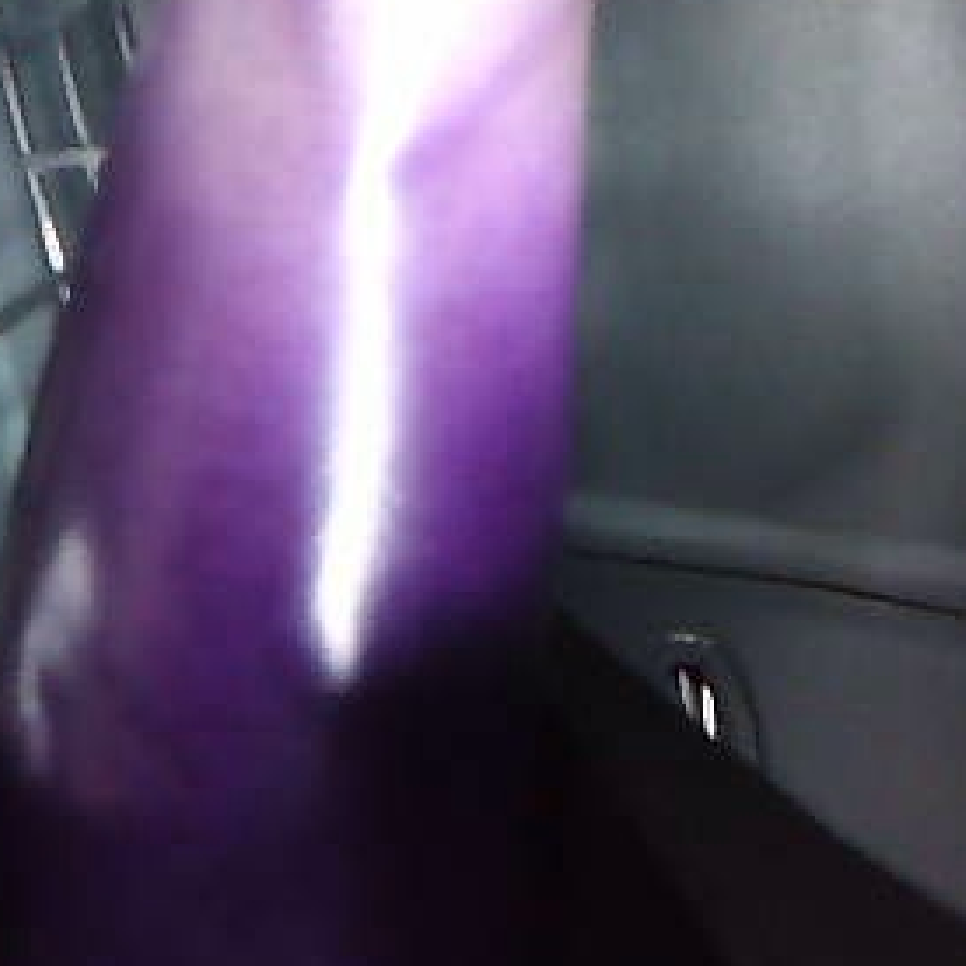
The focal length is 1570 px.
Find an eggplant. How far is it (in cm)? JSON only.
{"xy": [253, 904], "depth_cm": 8.2}
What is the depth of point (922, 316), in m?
0.270
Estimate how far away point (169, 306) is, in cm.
8.6
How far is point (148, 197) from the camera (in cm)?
8.8
